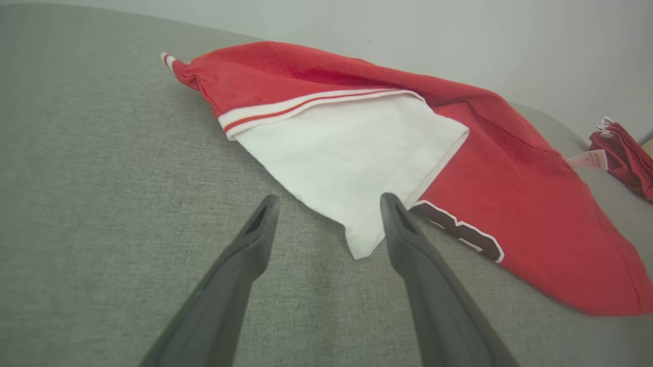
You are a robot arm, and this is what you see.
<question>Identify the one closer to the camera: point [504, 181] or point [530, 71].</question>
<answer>Comparing point [504, 181] with point [530, 71], the nearer to the camera is point [504, 181].</answer>
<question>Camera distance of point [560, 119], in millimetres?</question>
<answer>The depth at point [560, 119] is 797 mm.</answer>
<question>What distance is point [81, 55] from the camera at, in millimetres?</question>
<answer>Along the camera's viewing axis, point [81, 55] is 213 mm out.</answer>
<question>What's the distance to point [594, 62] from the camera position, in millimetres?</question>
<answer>The depth of point [594, 62] is 663 mm.</answer>
